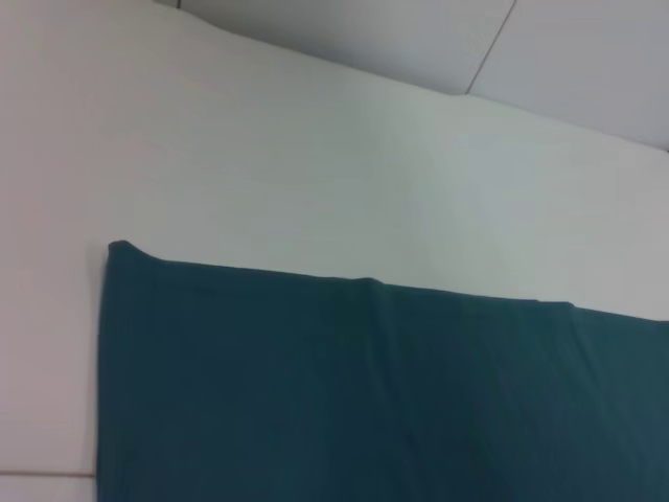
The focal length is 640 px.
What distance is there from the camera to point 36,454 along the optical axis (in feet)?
0.958

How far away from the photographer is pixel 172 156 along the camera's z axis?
50.9 centimetres

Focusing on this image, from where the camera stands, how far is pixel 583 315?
0.542 metres

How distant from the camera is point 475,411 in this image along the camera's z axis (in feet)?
1.341

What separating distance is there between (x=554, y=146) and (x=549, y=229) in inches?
9.01

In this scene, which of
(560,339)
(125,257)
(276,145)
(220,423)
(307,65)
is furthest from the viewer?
(307,65)

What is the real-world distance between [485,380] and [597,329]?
0.502 ft

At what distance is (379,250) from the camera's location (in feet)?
1.676

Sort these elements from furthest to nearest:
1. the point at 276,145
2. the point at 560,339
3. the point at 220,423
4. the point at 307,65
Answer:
the point at 307,65 > the point at 276,145 > the point at 560,339 > the point at 220,423

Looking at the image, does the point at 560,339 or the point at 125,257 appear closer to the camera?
the point at 125,257

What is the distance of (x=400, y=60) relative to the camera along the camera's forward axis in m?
0.817

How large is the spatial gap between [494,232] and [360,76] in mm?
293

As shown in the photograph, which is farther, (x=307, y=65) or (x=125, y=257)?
(x=307, y=65)

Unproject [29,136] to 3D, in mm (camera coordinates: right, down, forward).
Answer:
(-214, -86, 464)

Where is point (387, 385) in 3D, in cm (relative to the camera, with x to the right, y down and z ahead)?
(3.8, 8.2, 39.9)

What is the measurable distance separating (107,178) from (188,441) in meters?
0.222

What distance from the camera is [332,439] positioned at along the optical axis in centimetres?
35.3

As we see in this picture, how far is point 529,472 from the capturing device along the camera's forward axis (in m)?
0.387

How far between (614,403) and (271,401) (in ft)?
0.870

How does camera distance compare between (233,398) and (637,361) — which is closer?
(233,398)

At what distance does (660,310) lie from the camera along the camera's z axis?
601 millimetres

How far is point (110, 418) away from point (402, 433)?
0.536ft

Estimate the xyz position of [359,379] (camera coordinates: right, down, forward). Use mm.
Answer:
(20, 77, 394)
